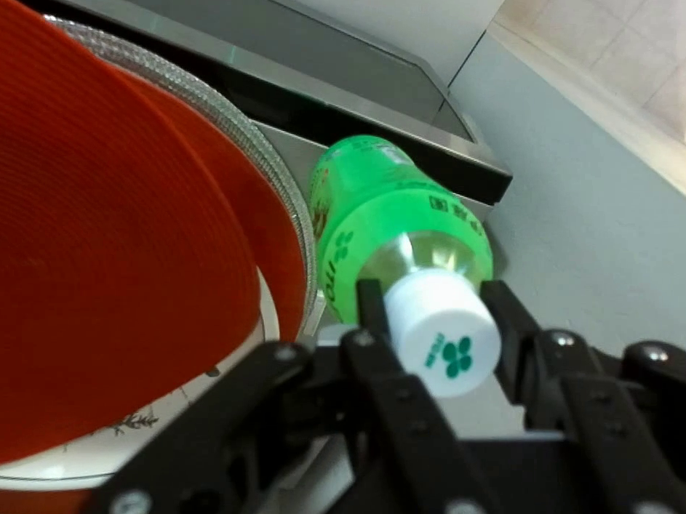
Which sits closer to the camera, the spot at pixel [14, 411] or the green bottle seen at [390, 204], in this frame?
green bottle seen at [390, 204]
Determine the additional camera distance of the spot at pixel [599, 342] over the red dish seen at [52, 233]. (in inches) Number only.
3.2
Work out whether the spot at pixel [290, 25] or the spot at pixel [417, 200] is the more distant one.
spot at pixel [290, 25]
Distance of the red dish seen at [52, 233] relative to the green bottle seen at [390, 204]? (in inches) Number only.
8.4
What distance is there between the spot at pixel [14, 411] and the spot at pixel [192, 43]? (in inches) Number only.
11.7
If you stretched a string from the spot at pixel [599, 342] straight to the spot at pixel [158, 49], how long would it be? (in inches) Number only.
13.8
Depth estimate for the spot at pixel [158, 49], please. (in inches) Number only.
12.5
